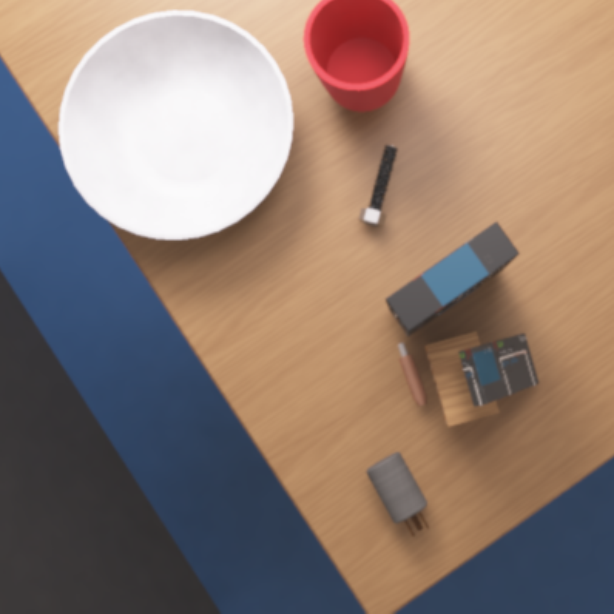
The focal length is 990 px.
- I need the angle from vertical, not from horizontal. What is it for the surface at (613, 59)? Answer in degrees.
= 90
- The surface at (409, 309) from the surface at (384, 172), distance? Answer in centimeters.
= 17.1
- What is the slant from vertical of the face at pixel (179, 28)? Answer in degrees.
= 33
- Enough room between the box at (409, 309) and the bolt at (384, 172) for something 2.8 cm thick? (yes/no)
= yes
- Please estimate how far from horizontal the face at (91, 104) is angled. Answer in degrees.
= 50
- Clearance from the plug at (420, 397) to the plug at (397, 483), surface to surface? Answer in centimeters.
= 3.9
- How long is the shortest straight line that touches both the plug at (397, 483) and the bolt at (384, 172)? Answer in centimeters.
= 18.1
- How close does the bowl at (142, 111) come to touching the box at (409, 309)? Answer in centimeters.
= 12.9
